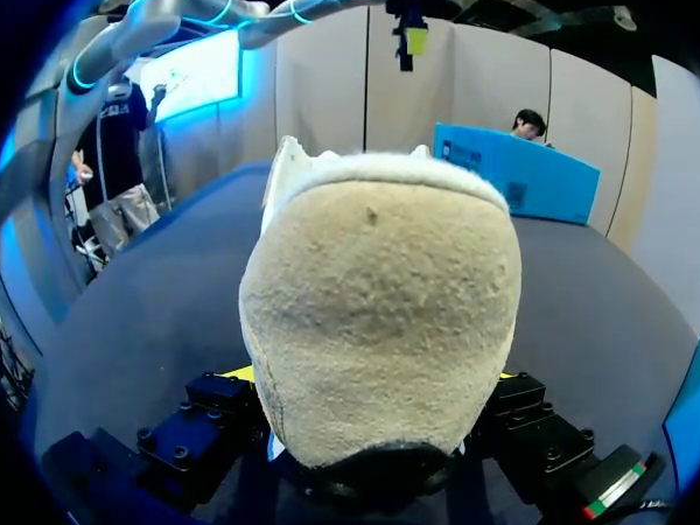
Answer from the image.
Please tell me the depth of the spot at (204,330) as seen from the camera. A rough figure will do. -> About 16 cm.
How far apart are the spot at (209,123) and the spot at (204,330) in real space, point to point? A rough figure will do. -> About 207 cm.
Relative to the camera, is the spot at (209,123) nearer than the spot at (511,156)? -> Nope.
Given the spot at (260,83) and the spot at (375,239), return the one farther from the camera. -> The spot at (260,83).
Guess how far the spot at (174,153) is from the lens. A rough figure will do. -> About 154 cm.
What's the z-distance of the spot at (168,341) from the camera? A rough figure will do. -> About 15 cm.
